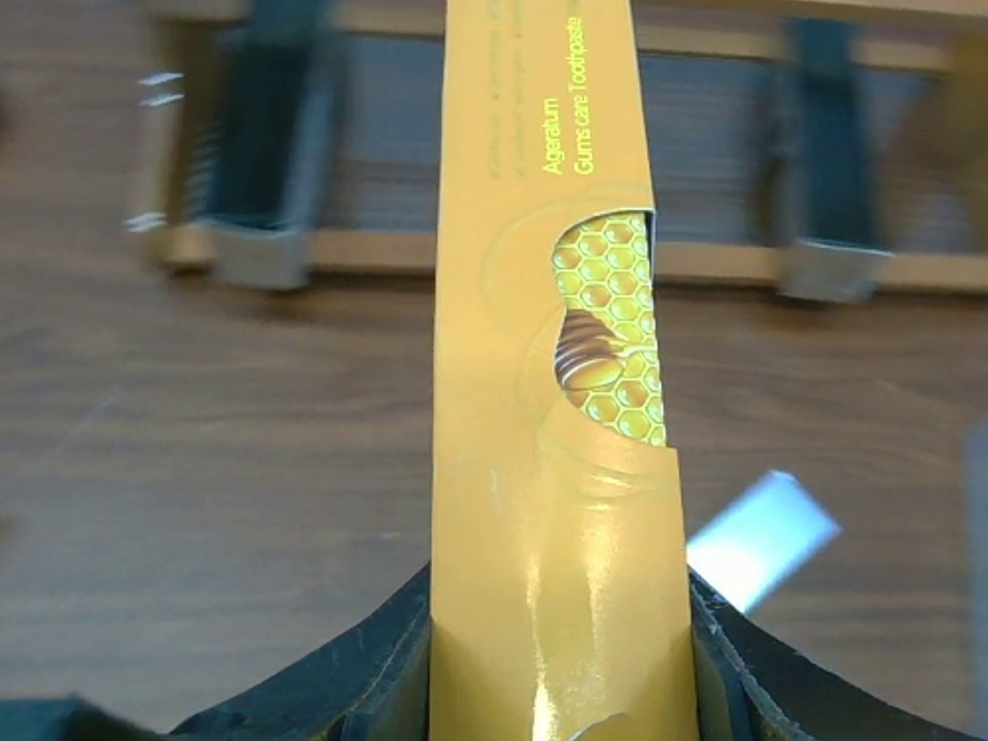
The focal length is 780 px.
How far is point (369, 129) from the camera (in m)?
0.46
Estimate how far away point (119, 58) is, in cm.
46.1
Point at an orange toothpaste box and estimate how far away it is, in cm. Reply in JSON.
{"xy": [555, 490], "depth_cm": 12.2}
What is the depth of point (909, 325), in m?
0.46
